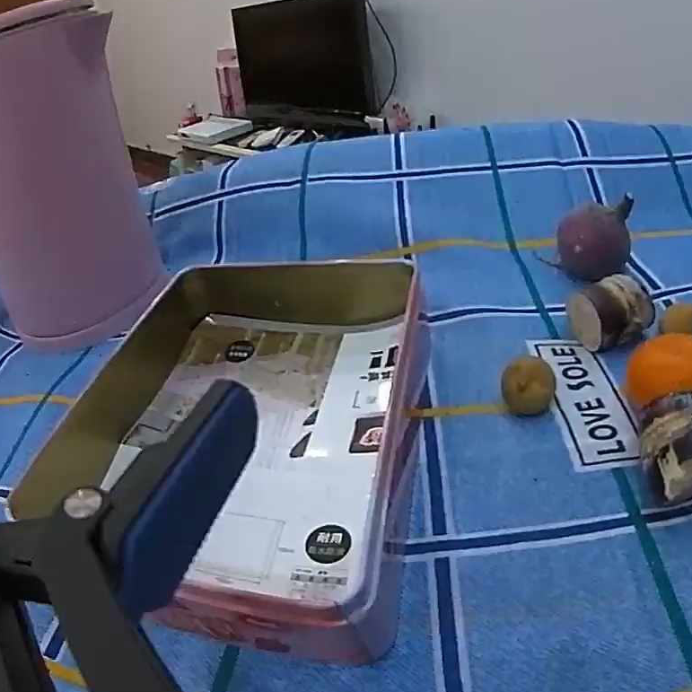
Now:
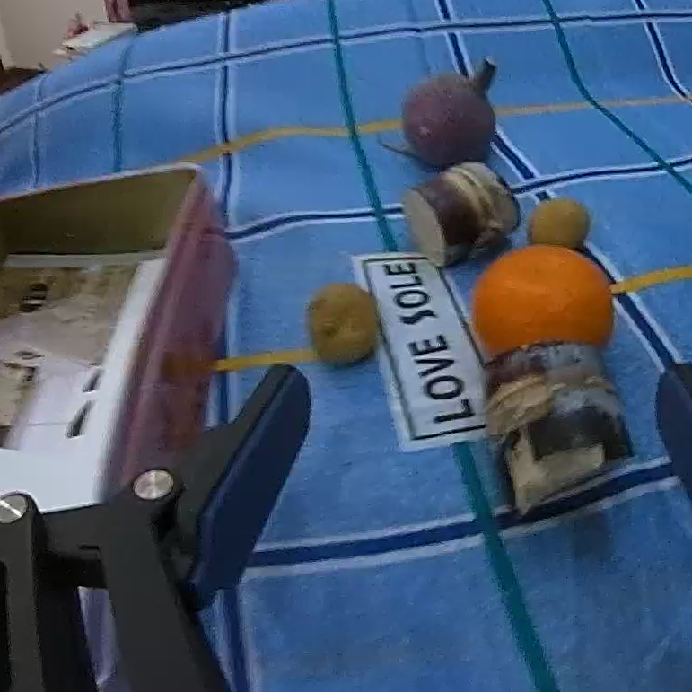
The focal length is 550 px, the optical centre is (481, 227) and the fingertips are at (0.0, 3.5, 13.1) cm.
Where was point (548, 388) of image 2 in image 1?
[687, 418]
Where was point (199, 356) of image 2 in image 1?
[414, 404]
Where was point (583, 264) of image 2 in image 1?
out of view
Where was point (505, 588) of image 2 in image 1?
[651, 559]
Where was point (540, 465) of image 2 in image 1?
[682, 466]
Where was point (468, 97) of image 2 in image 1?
[613, 223]
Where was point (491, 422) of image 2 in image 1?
[646, 445]
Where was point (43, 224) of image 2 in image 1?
[251, 292]
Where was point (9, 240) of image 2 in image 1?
[215, 301]
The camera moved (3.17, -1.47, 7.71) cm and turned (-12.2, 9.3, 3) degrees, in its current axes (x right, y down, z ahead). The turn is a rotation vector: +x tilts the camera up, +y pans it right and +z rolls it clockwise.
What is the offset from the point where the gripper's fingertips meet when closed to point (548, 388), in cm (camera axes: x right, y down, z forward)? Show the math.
In image 1: (687, 418)
Lens distortion: too large to triangulate
Depth by eye ≈ 13.6 cm
Right of the camera = (x - centre x) * depth / focal length = (548 - 481) * 13.6 / 550 = 1.7 cm
Down from the camera = (y - centre y) * depth / focal length = (388 - 227) * 13.6 / 550 = 4.0 cm
From the fingertips = (right, down, depth) - fingertips = (1.7, 4.0, 13.6) - (0.0, 3.5, 13.1) = (1.7, 0.5, 0.5) cm
If I closed now, would that point be between the fingertips? yes
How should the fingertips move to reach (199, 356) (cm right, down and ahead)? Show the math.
In image 1: (414, 404)
Lens distortion: too large to triangulate
Depth by eye ≈ 17.0 cm
Right of the camera ≈ -9.8 cm
Down from the camera ≈ 4.5 cm
From the fingertips = (right, down, depth) - fingertips = (-9.8, 4.5, 17.0) - (0.0, 3.5, 13.1) = (-9.8, 1.0, 3.9) cm
If I closed now, would that point be between the fingertips? no
